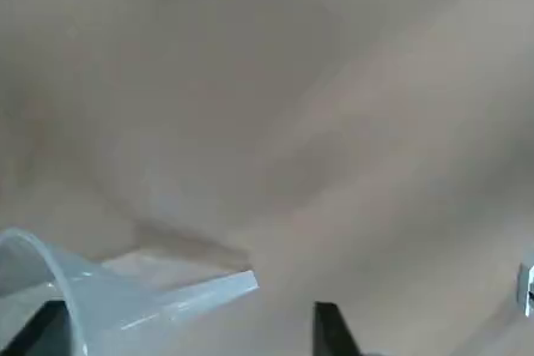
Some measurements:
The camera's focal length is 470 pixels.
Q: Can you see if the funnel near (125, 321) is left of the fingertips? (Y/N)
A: Y
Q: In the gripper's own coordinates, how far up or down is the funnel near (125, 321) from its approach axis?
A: It's 1.3 in down in the gripper's frame.
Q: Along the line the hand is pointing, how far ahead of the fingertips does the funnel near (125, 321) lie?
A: The funnel near (125, 321): 2.4 in.
